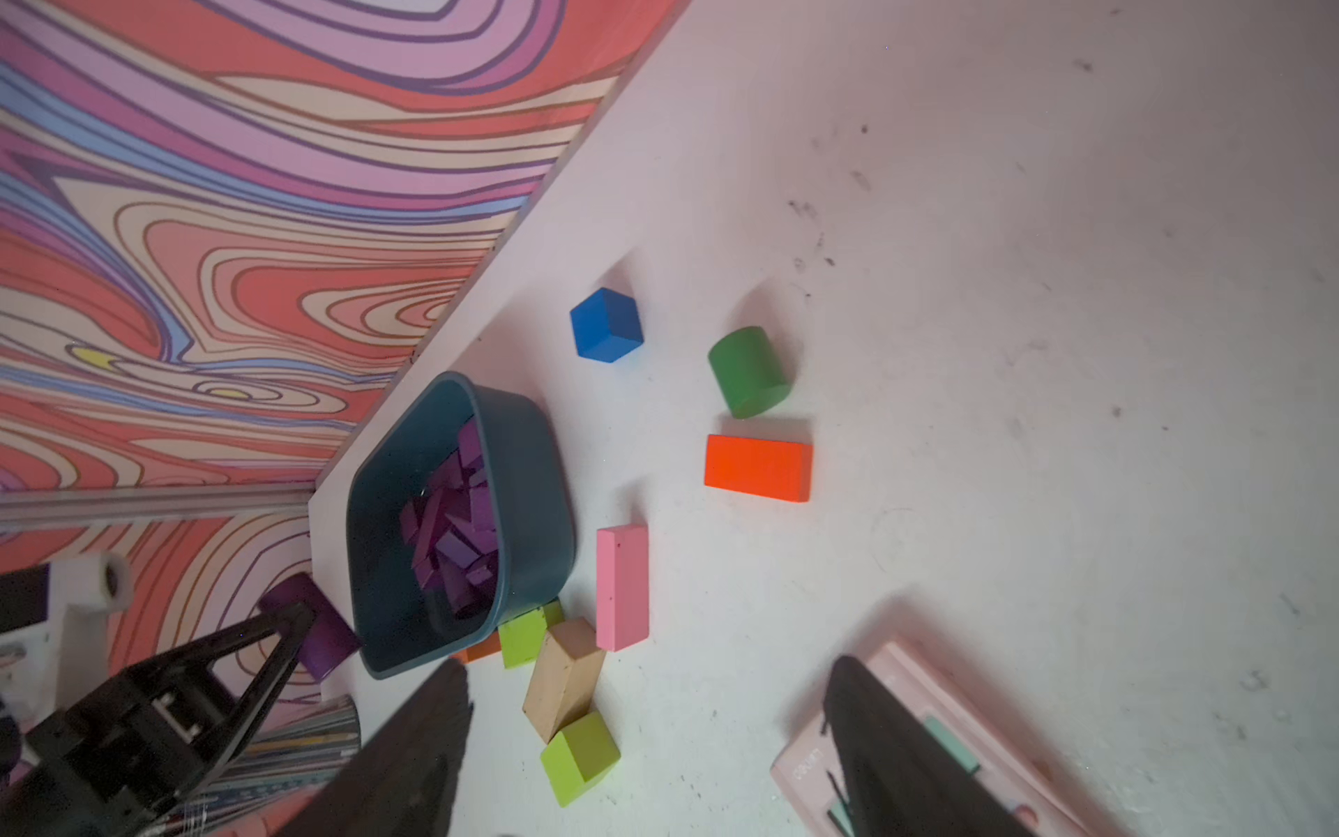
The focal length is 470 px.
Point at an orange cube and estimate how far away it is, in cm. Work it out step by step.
Position in the image: (750, 466)
Edges: (706, 463), (810, 474)
Span in the image = sqrt((810 - 706)**2 + (474 - 463)**2) = 105 px
Real span ~ 5.1 cm
Depth = focal length * real span / span in the image = 470 * 5.1 / 105 = 22.8 cm
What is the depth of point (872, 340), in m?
0.204
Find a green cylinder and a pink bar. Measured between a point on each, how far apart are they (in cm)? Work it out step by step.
Green cylinder: at (755, 388), depth ~ 21.0 cm
Pink bar: at (625, 542), depth ~ 26.6 cm
Difference in the image plane ~ 9.9 cm
Depth difference = 26.6 - 21.0 = 5.6 cm
Total distance = sqrt(difference in the image plane**2 + depth difference**2) = sqrt(9.9**2 + 5.6**2) = 11.4 cm
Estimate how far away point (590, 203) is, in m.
0.332
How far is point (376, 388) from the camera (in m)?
0.601
